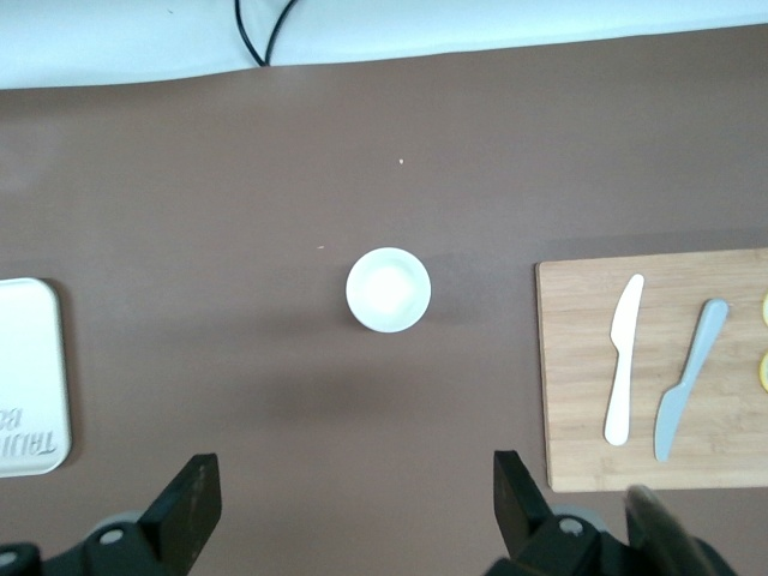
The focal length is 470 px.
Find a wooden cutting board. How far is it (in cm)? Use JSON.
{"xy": [721, 441], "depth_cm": 46.5}
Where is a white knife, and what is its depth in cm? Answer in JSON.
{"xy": [625, 317], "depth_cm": 47.2}
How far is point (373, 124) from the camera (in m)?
0.50
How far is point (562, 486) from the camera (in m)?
0.48
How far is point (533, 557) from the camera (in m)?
0.09
